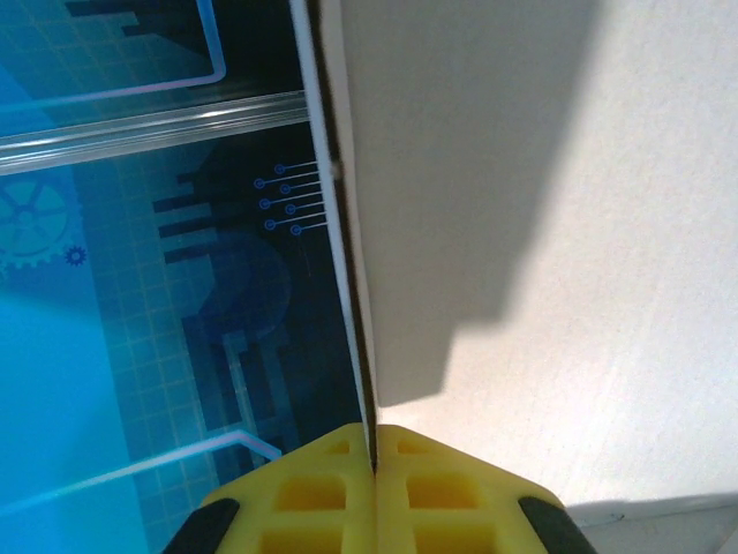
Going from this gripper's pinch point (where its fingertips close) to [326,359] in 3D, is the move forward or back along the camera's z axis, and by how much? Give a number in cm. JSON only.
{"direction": "forward", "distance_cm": 62.0}

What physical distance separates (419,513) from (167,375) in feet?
2.27

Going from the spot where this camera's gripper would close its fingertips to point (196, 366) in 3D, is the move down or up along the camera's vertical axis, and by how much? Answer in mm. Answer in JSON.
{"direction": "down", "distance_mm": 93}

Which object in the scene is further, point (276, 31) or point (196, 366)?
point (196, 366)

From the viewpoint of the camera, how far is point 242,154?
75.7 centimetres

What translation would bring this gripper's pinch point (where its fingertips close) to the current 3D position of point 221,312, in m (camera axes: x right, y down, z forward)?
(-0.232, 0.013, 0.608)

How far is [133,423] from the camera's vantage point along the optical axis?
0.65m

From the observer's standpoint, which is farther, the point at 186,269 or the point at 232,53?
the point at 186,269

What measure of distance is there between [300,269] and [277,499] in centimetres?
67.7

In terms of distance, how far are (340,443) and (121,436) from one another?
0.69 meters

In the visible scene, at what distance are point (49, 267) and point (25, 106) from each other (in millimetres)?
228

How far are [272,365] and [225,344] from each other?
0.259ft

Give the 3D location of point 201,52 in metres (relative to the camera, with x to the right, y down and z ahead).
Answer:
(-0.235, -0.318, 0.620)

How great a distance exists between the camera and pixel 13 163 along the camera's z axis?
682 millimetres

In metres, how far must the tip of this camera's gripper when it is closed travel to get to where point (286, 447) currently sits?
0.64

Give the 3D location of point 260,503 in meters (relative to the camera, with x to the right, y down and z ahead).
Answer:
(-0.015, 0.031, 0.063)

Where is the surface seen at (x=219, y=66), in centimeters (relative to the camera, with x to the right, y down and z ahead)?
(-22.1, -31.4, 65.4)

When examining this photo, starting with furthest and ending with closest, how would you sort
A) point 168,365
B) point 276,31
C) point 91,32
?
point 168,365 → point 276,31 → point 91,32

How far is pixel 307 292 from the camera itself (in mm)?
728

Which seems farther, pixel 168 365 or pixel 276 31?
pixel 168 365

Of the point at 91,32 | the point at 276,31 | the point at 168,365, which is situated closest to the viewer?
the point at 91,32

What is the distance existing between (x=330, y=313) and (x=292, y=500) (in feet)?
2.16

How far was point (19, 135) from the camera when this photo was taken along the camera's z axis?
2.198ft

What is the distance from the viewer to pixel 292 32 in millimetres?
631

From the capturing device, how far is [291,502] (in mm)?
71

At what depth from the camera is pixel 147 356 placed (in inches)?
26.40

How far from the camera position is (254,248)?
0.73 m
